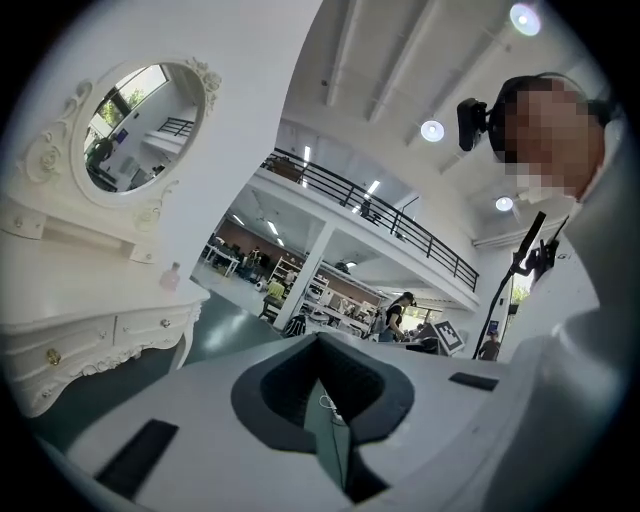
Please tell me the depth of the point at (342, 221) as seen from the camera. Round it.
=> About 3.1 m from the camera.
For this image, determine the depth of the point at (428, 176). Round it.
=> The depth is 3.8 m.
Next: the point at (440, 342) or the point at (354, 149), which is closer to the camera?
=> It's the point at (440, 342).
